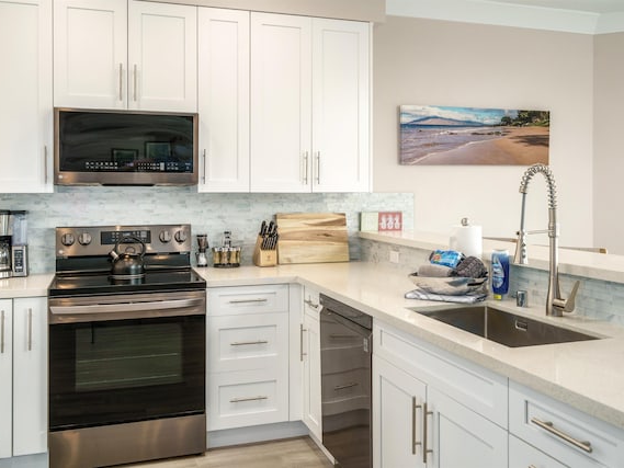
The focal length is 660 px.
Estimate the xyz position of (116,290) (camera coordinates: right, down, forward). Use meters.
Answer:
(-0.87, 0.26, 2.98)

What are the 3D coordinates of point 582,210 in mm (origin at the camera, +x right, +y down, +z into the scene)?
(1937, -165, 4691)

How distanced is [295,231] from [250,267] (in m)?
0.36

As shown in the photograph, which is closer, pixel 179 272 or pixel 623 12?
pixel 179 272

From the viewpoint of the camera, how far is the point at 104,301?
297 centimetres

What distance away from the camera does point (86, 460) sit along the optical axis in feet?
9.82

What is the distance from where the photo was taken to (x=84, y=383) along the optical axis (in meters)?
2.96

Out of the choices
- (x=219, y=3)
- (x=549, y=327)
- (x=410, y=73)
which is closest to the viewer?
(x=549, y=327)

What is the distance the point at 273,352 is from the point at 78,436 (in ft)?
3.16

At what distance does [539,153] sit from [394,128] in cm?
110

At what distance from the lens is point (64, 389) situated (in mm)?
2931

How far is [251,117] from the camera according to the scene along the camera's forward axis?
11.4 feet

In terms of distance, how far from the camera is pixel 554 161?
460 centimetres

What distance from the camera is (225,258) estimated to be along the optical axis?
364cm

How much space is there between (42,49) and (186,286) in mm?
1306

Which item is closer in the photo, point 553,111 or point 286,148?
point 286,148

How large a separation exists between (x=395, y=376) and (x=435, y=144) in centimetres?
234

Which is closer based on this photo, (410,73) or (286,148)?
(286,148)

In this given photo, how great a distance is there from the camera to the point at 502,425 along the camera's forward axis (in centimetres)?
165

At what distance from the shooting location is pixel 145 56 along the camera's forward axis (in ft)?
10.8

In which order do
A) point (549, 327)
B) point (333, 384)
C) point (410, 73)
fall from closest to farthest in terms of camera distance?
point (549, 327) → point (333, 384) → point (410, 73)

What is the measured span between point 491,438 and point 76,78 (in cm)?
252

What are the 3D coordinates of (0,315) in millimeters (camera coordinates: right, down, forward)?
(-1335, 348, 2866)
